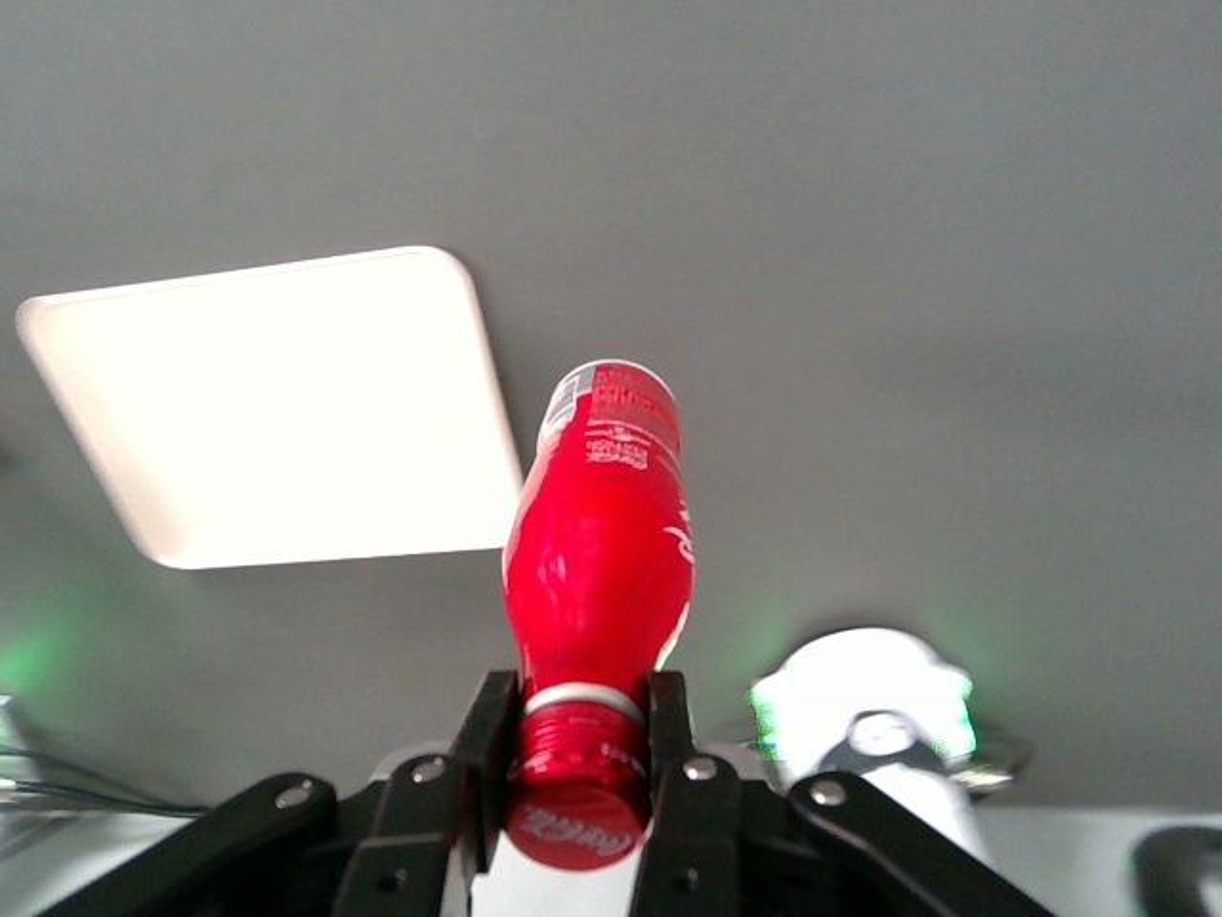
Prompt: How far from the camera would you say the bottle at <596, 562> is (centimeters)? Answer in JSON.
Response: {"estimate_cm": 15.8}

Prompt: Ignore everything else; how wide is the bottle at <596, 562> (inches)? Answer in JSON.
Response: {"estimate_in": 1.6}

